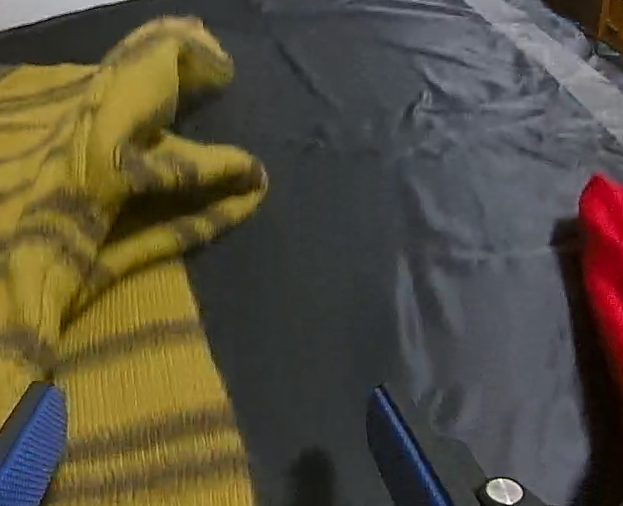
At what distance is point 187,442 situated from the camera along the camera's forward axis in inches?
6.01

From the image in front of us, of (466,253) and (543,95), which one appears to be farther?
(543,95)

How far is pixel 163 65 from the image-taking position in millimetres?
231

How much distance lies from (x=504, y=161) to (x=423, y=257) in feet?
0.305

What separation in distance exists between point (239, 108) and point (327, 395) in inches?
7.92

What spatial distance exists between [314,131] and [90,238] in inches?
5.88

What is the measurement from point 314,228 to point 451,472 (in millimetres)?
160

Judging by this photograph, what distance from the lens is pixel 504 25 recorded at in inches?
16.13

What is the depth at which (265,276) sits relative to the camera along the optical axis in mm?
212

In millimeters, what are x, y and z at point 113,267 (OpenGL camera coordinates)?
(-80, -6, -198)

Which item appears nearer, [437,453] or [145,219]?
[437,453]

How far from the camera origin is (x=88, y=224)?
189mm

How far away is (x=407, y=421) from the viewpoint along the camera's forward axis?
0.098 m

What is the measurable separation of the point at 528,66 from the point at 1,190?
0.373 m

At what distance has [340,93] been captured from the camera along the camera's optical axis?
32.1cm

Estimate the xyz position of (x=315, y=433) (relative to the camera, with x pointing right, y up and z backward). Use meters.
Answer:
(0.003, -0.059, -0.162)

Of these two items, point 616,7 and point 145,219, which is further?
point 616,7

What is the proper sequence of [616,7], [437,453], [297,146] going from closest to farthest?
[437,453], [297,146], [616,7]

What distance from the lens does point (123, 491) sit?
136 mm

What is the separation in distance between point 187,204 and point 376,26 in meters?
0.269

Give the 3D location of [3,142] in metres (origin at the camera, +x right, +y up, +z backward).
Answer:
(-0.197, 0.073, -0.284)

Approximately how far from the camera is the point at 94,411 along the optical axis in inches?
6.18

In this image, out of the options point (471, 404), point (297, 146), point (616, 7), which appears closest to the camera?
point (471, 404)
